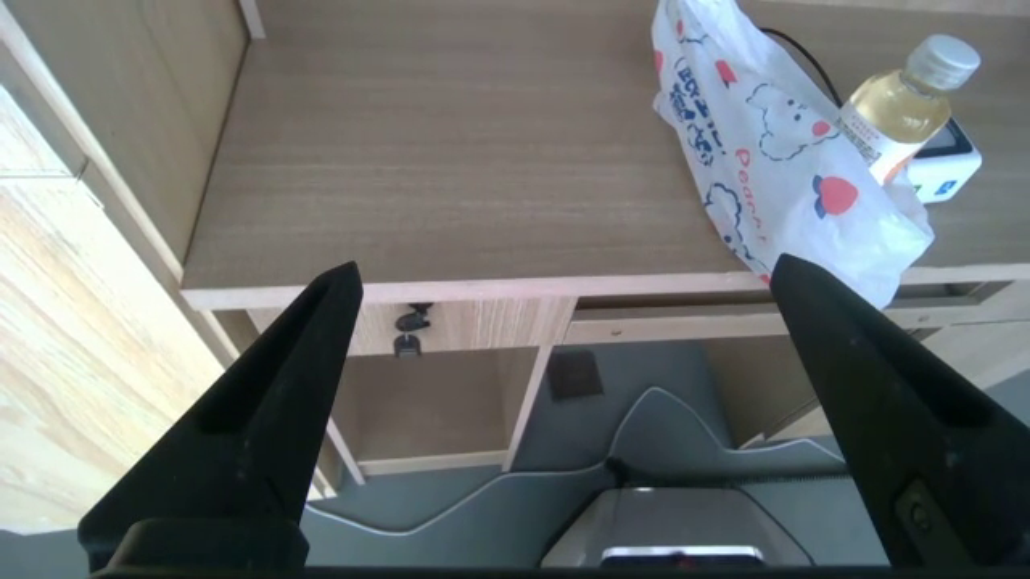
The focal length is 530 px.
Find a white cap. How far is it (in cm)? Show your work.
Position in the image: (942, 65)
Edges: (917, 48), (970, 75)
Apparent span = sqrt((970 - 917)**2 + (75 - 48)**2) = 59 px
Real span ~ 4.0 cm
Depth = focal length * real span / apparent span = 530 * 4.0 / 59 = 35.9 cm
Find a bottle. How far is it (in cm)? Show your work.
Position in the image: (895, 113)
Edges: (882, 74), (939, 127)
Apparent span = sqrt((939 - 882)**2 + (127 - 74)**2) = 78 px
Real span ~ 5.7 cm
Depth = focal length * real span / apparent span = 530 * 5.7 / 78 = 38.7 cm
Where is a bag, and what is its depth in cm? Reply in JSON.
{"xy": [795, 200], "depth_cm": 37.5}
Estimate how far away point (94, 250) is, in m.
0.34
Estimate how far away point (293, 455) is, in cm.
9.1
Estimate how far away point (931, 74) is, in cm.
36.8
